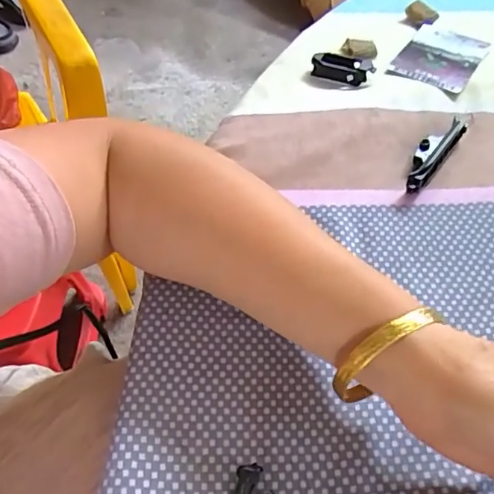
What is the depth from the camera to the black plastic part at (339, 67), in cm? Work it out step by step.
Edges: (311, 58), (375, 71)
Physical span across the line of sight ~ 5.1 cm
Span in the image = sqrt((375 - 311)**2 + (71 - 58)**2) = 65 px
Focal length ~ 530 px
Distance from the camera = focal length * physical span / span in the image = 530 * 5.1 / 65 = 41.6 cm
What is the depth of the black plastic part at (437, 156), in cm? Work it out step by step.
Edges: (460, 119), (406, 192)
Physical span across the line of sight ~ 6.4 cm
Span in the image = sqrt((460 - 406)**2 + (192 - 119)**2) = 91 px
Distance from the camera = focal length * physical span / span in the image = 530 * 6.4 / 91 = 37.3 cm
